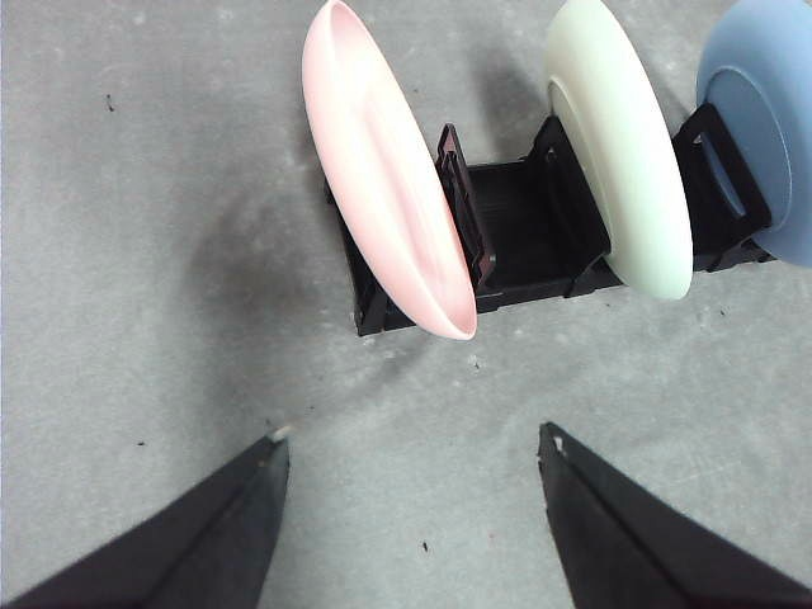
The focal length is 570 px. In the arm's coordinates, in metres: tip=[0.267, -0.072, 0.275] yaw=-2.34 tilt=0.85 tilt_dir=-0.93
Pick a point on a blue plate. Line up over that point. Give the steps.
Blue plate: at (761, 114)
Going straight down, the gripper lands at: (343, 545)
Offset right in the picture ≈ 0.252 m
Offset up in the picture ≈ 0.253 m
Picture right, in the arm's axes = (cos(yaw), sin(yaw)) = (cos(-2.34), sin(-2.34)) = (-0.696, -0.718)
Picture up, in the arm's axes = (-sin(yaw), cos(yaw)) = (0.718, -0.696)
Move = offset right × picture right + offset up × picture up = 0.252 × (-0.696, -0.718) + 0.253 × (0.718, -0.696) = (0.006, -0.357) m
Goal = tip + move = (0.267, -0.072) + (0.006, -0.357) = (0.273, -0.429) m
Distance to move = √(0.006² + (-0.357)²) = 0.357 m
Lined up to begin with (within 0.02 m)? 0.357 ≥ 0.02, so no
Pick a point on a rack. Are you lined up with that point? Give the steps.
Rack: at (520, 229)
Going straight down, the gripper lands at: (343, 545)
Offset right in the picture ≈ 0.123 m
Offset up in the picture ≈ 0.226 m
Picture right, in the arm's axes = (cos(yaw), sin(yaw)) = (cos(-2.34), sin(-2.34)) = (-0.696, -0.718)
Picture up, in the arm's axes = (-sin(yaw), cos(yaw)) = (0.718, -0.696)
Move = offset right × picture right + offset up × picture up = 0.123 × (-0.696, -0.718) + 0.226 × (0.718, -0.696) = (0.077, -0.246) m
Goal = tip + move = (0.267, -0.072) + (0.077, -0.246) = (0.344, -0.318) m
Distance to move = √(0.077² + (-0.246)²) = 0.258 m
Lined up (within 0.02 m)? 0.258 ≥ 0.02, so no
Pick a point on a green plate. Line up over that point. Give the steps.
Green plate: at (622, 141)
Going straight down, the gripper lands at: (343, 545)
Offset right in the picture ≈ 0.120 m
Offset up in the picture ≈ 0.177 m
Picture right, in the arm's axes = (cos(yaw), sin(yaw)) = (cos(-2.34), sin(-2.34)) = (-0.696, -0.718)
Picture up, in the arm's axes = (-sin(yaw), cos(yaw)) = (0.718, -0.696)
Move = offset right × picture right + offset up × picture up = 0.120 × (-0.696, -0.718) + 0.177 × (0.718, -0.696) = (0.044, -0.209) m
Goal = tip + move = (0.267, -0.072) + (0.044, -0.209) = (0.311, -0.281) m
Distance to move = √(0.044² + (-0.209)²) = 0.214 m
Lined up to begin with (within 0.02 m)? 0.214 ≥ 0.02, so no
